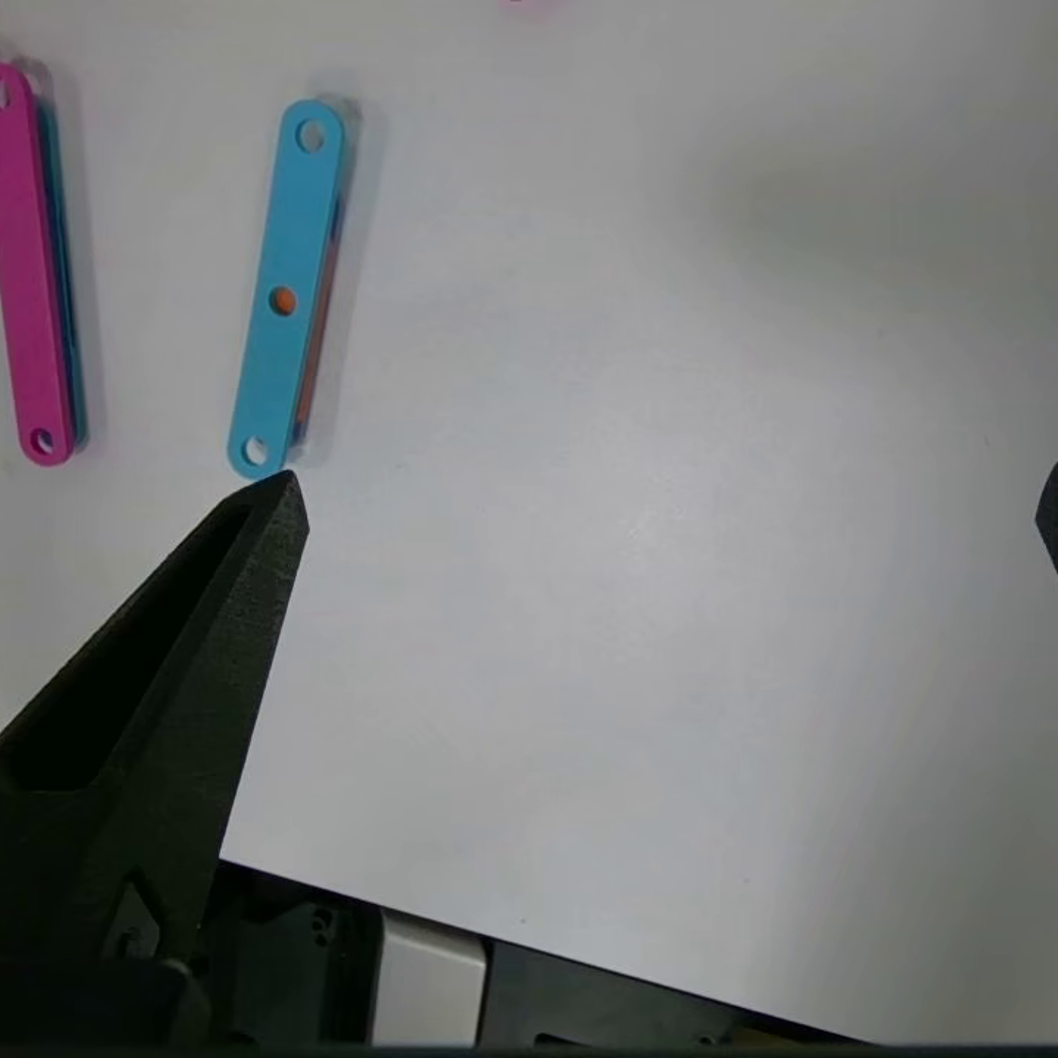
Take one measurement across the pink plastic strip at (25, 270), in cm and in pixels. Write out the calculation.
Physical span ≈ 12.9 cm
Opposite edges: (0, 63), (49, 464)
Apparent span = sqrt((49 - 0)^2 + (464 - 63)^2) = 404 px
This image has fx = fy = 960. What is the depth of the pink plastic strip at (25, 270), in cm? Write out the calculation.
Depth = focal length * physical span / apparent span = 960 * 12.9 / 404 = 30.7 cm
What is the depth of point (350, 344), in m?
0.31
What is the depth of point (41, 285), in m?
0.32
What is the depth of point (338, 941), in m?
0.47
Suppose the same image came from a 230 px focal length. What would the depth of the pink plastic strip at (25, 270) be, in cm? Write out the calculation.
Depth = focal length * physical span / apparent span = 230 * 12.9 / 404 = 7.3 cm
